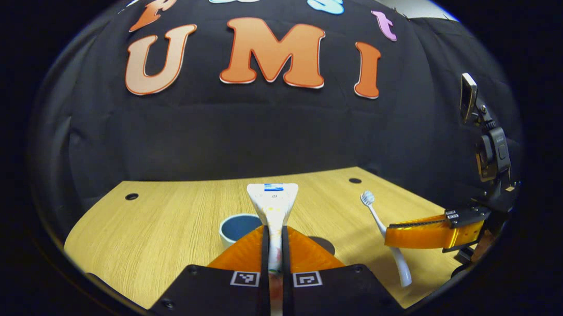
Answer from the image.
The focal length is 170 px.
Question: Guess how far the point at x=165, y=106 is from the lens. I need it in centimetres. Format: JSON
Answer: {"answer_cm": 47}

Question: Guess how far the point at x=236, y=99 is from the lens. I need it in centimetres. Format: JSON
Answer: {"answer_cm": 54}

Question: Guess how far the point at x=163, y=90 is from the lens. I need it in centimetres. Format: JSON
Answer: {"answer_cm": 44}

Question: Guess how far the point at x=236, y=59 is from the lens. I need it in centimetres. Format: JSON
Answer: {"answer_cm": 47}

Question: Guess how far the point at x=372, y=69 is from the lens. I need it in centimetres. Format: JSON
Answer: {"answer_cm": 60}

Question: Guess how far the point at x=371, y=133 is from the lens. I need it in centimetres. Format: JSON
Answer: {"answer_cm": 74}

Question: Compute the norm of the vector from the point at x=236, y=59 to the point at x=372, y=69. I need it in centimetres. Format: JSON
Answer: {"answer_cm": 62}

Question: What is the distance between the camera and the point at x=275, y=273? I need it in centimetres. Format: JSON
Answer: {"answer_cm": 7}

